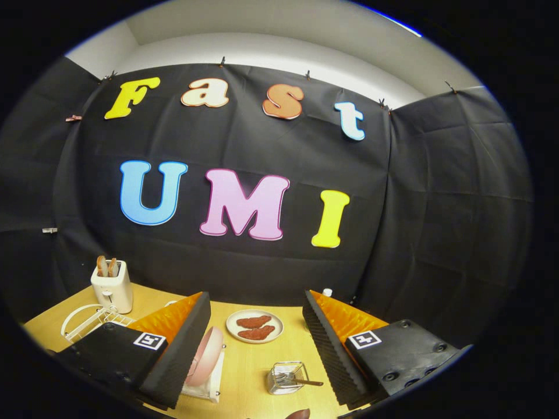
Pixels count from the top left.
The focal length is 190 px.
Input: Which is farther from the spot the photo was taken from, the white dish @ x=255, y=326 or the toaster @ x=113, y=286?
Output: The white dish.
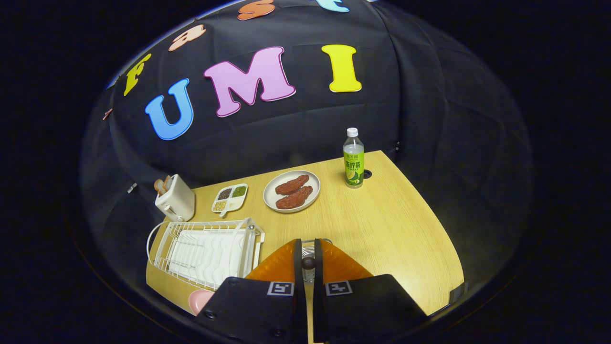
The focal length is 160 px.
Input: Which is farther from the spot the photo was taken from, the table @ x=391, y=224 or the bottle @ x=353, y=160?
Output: The bottle.
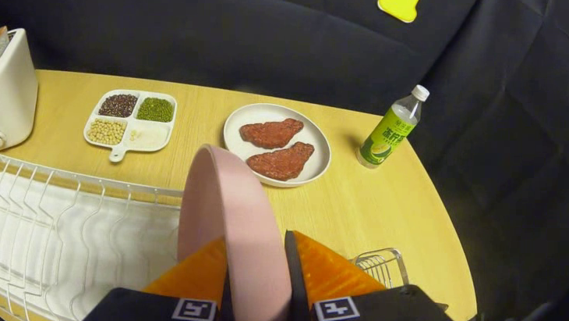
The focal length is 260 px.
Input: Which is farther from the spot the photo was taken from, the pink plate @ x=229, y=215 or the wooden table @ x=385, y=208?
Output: The wooden table.
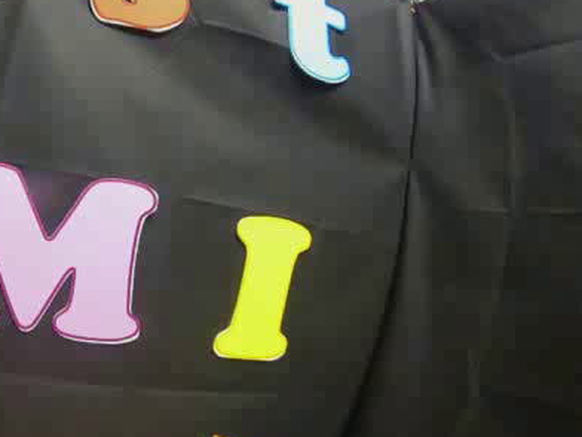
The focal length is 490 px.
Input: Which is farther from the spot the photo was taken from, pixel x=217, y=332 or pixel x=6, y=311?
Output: Pixel x=217, y=332.
